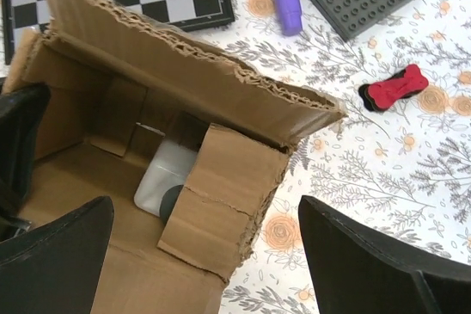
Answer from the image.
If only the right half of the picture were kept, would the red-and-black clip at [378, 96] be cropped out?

No.

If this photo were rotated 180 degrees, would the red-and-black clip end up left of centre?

Yes.

